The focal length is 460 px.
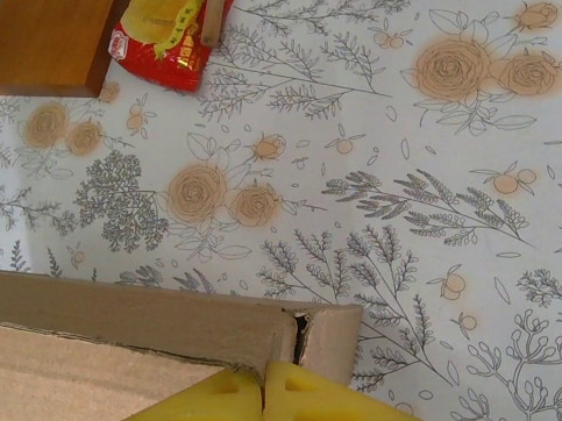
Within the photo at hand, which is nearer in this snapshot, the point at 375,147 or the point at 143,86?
the point at 375,147

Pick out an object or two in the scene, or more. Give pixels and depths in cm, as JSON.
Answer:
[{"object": "packet", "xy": [161, 29], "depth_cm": 31.3}]

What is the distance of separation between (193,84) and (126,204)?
0.305 ft

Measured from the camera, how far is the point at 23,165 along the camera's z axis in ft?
1.10

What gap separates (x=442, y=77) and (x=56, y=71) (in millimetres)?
271

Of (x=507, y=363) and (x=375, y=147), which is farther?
(x=375, y=147)

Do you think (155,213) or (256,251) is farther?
(155,213)

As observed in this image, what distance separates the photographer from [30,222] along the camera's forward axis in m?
0.32

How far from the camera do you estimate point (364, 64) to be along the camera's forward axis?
0.29 meters

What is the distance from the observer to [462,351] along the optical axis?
227 mm

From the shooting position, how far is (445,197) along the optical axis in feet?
0.83

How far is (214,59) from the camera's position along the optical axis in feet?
1.05

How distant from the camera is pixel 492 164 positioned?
252 mm

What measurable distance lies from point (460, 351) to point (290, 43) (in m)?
0.22

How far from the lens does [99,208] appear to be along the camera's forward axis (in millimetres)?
306

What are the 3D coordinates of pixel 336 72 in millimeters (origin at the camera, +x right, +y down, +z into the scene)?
(35, -88, 293)

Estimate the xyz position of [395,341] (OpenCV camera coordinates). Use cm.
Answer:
(5.8, 6.7, 23.6)
